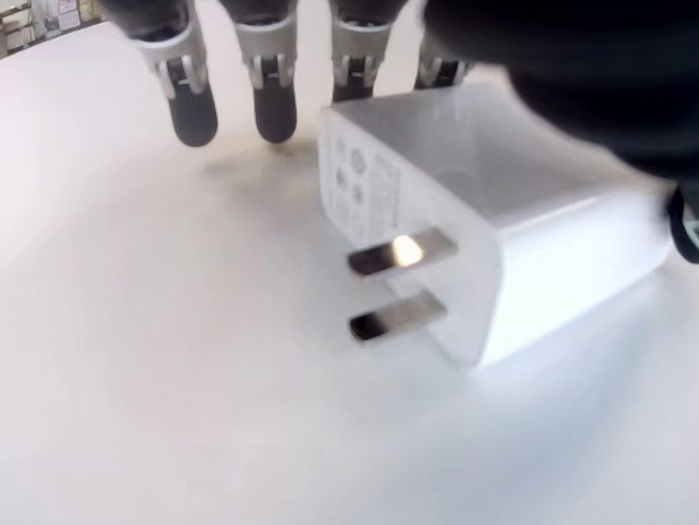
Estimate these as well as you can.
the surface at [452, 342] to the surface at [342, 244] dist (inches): 1.7
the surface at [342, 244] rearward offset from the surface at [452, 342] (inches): 1.1
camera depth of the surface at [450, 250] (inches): 3.6
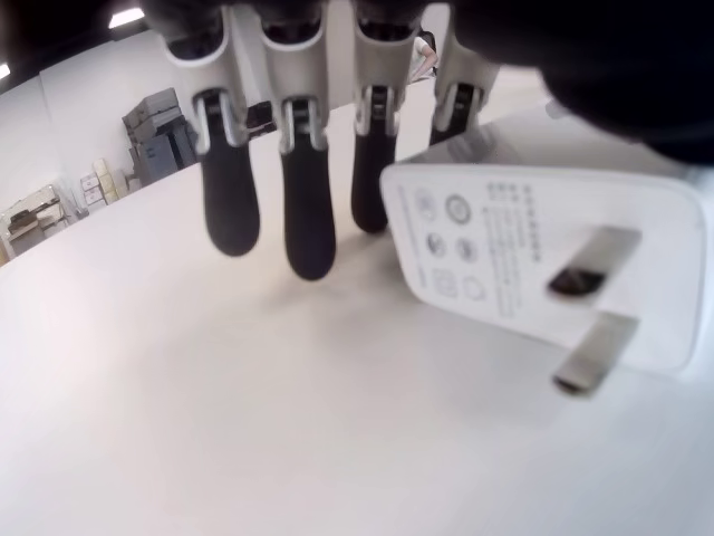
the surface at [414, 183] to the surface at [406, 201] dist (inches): 0.2
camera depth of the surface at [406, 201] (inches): 3.9
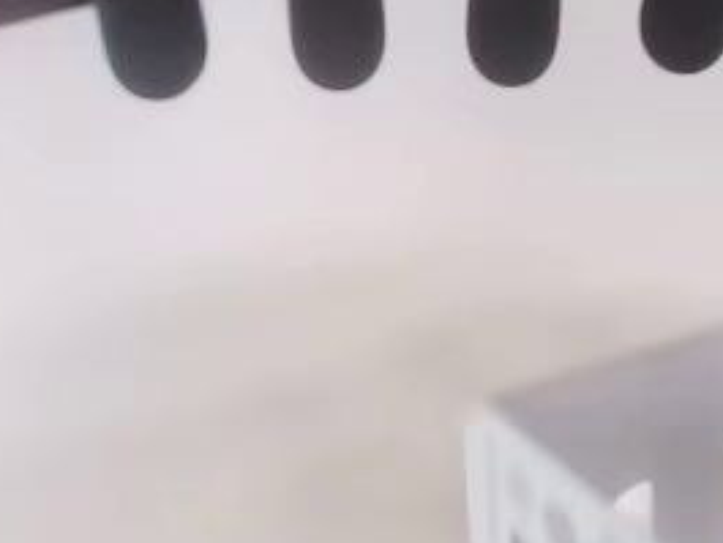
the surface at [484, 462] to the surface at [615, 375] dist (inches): 0.7
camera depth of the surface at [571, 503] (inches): 4.1
